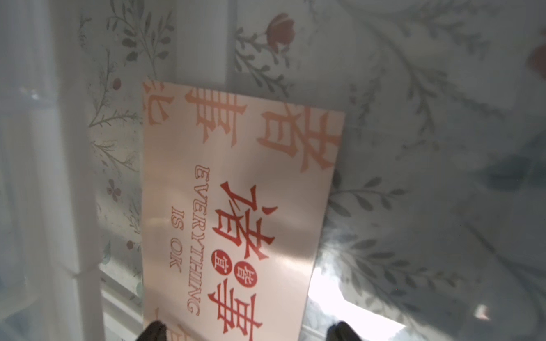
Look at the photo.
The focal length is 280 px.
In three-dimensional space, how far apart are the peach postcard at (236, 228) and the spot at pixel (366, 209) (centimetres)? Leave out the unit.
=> 5.8
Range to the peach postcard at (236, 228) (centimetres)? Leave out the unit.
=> 12.8
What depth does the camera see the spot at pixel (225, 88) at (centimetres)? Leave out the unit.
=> 12.1
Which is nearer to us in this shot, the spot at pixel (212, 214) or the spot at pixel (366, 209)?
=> spot at pixel (366, 209)
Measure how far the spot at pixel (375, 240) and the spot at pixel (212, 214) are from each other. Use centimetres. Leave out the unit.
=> 7.3
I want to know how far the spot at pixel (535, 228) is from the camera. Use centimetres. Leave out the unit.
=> 8.4
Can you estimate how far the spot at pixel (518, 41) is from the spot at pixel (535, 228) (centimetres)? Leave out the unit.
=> 4.8
